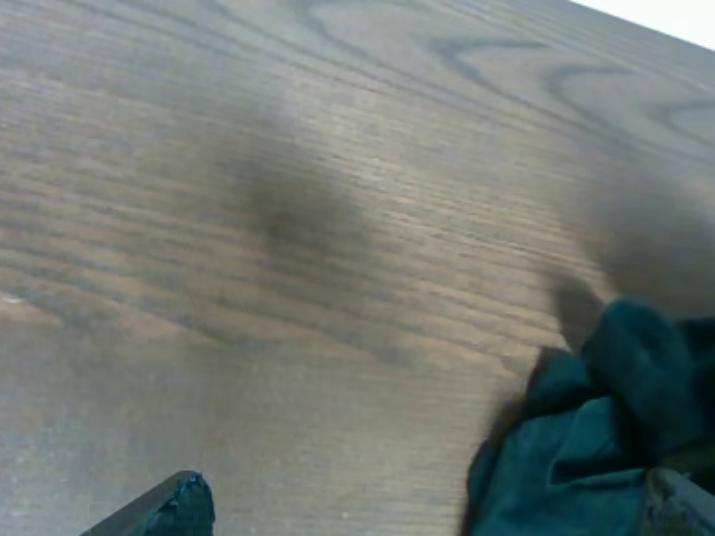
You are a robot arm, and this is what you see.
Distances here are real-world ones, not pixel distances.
Tell me the distance between pixel (549, 356) and pixel (6, 77). No need to be exact.
Answer:
Approx. 35 cm
Estimate how far pixel (418, 288) lies from pixel (464, 336) in the physical scene. No need to be exact.
Answer:
Approx. 4 cm
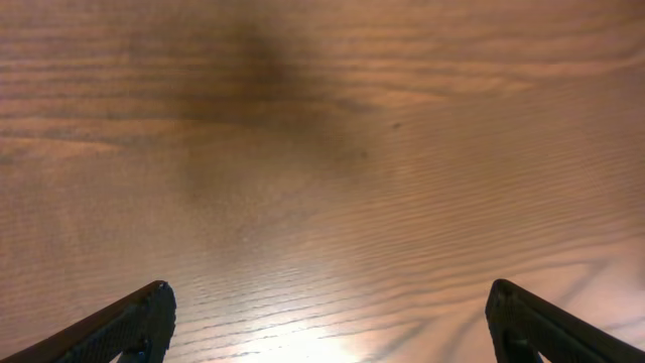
Tell me the distance between pixel (566, 220) and pixel (16, 111). No need to be exact.
Answer:
Approx. 45 cm
Estimate how far pixel (317, 106) lies from pixel (332, 75) in the physical scene. No need to be exact.
Answer:
Approx. 3 cm
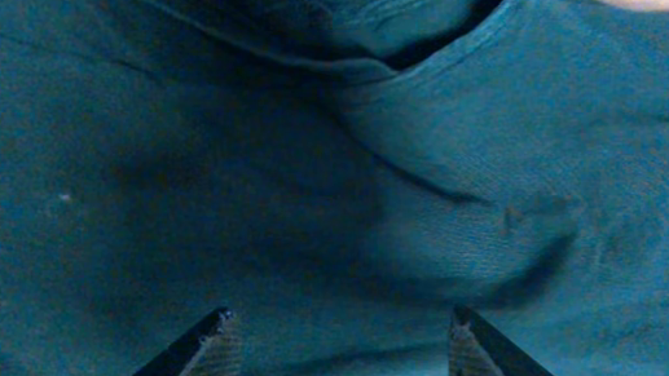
Tell me the distance between pixel (598, 105) and pixel (172, 91). No need to be exact.
Answer:
Approx. 19 cm
Estimate how far pixel (441, 70) lies from pixel (57, 71) in the physical scene. No need to be exact.
Answer:
Approx. 14 cm
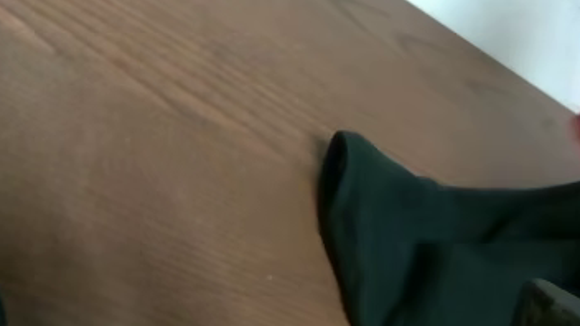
Tell me the distance between pixel (205, 142) and pixel (440, 200). No need to be exact.
Answer:
Approx. 17 cm
Estimate how far pixel (488, 51) lies from pixel (254, 191) in the physical scene. No need to be exact.
Answer:
Approx. 51 cm
